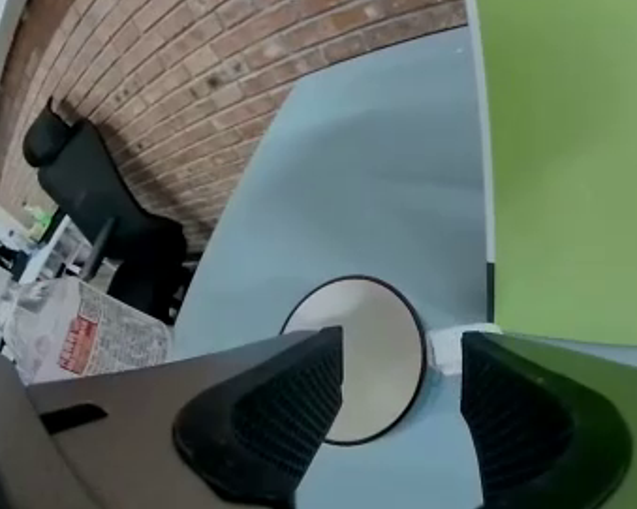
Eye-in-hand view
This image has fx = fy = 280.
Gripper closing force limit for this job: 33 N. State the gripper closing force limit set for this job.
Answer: The gripper closing force limit is 33 N.
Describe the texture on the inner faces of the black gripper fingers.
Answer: They have a ridged, grid-like texture.
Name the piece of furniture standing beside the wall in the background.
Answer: A black chair
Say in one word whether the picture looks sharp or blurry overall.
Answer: Blurry
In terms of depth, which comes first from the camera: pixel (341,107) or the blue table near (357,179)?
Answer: Should be the blue table near (357,179).
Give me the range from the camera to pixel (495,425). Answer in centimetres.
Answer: About 7.2 centimetres from the camera.
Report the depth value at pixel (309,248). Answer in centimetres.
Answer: It's roughly 31.3 centimetres from the lens.
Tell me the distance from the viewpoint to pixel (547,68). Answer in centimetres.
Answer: I'd estimate 5.6 centimetres.
